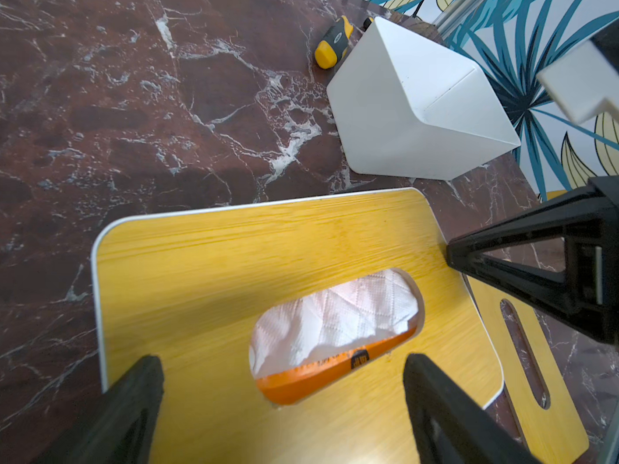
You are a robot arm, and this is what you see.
[INFO] fingertip distance (the white tissue box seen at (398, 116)): 24 centimetres
